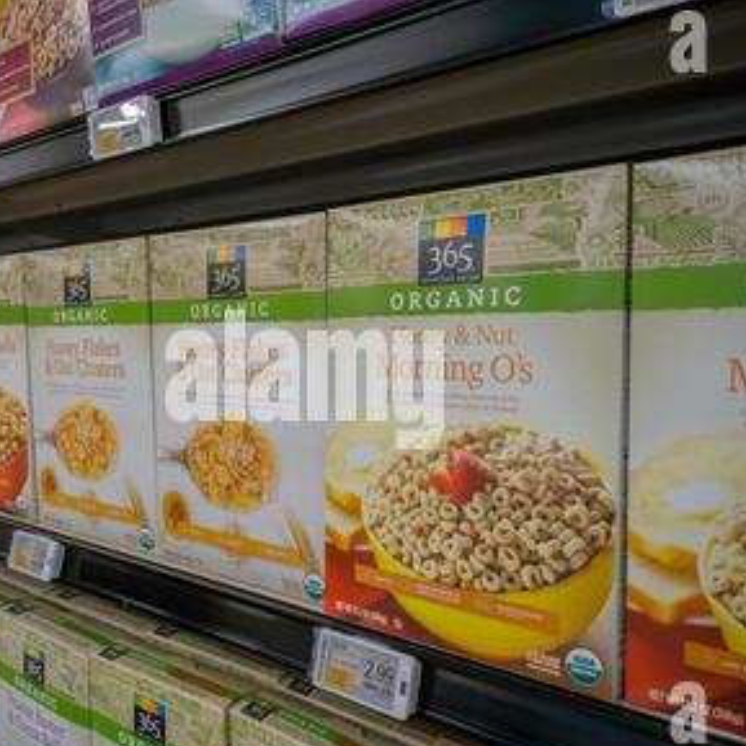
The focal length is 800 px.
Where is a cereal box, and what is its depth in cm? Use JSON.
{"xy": [502, 429], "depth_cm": 42.4}
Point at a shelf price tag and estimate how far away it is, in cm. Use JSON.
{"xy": [367, 672], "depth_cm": 48.7}
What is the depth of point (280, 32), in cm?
46.4
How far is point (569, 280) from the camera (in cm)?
39.7
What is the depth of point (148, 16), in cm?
53.1
